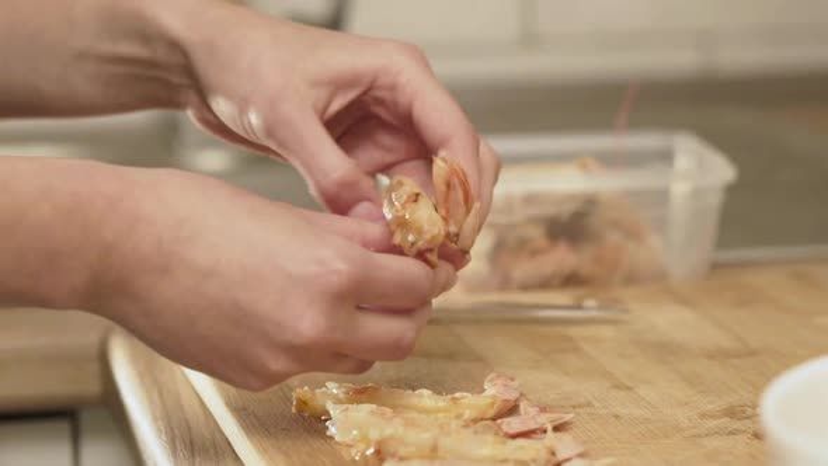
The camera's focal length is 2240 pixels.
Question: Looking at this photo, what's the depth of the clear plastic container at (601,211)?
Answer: about 112 centimeters

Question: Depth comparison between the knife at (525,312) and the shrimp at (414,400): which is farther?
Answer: the knife

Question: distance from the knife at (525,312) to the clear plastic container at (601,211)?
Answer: about 10 centimeters

